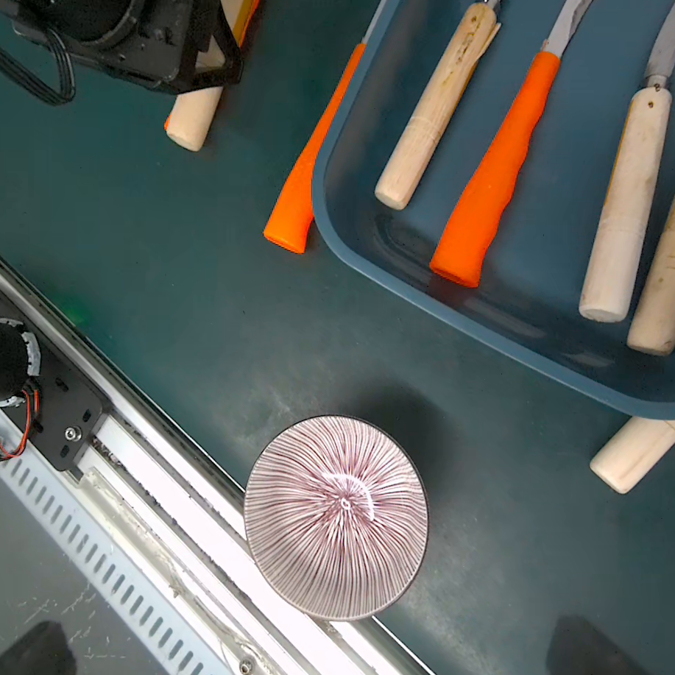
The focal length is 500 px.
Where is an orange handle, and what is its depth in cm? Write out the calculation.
Location: (472, 227)
Opposite edges: (451, 280), (539, 52)
Size in the image = sqrt((539 - 451)^2 + (280 - 52)^2) = 244 px
Actual size: about 14.3 cm
Distance = focal length * actual size / size in the image = 500 * 14.3 / 244 = 29.3 cm
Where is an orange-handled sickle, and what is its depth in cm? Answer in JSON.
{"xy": [290, 221], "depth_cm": 34.9}
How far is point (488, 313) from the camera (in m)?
0.315
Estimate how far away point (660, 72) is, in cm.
28.8
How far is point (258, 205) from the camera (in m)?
0.379
